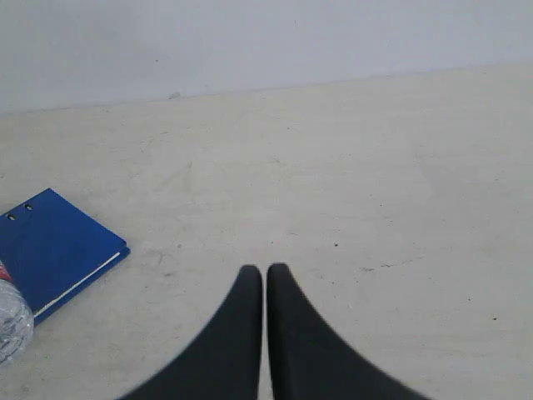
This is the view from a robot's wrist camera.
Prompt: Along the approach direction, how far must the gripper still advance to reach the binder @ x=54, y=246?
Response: 25.4 centimetres

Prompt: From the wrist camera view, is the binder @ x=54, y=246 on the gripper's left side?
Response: yep

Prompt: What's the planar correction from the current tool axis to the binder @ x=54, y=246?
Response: left by 20.2 centimetres, down by 12.3 centimetres

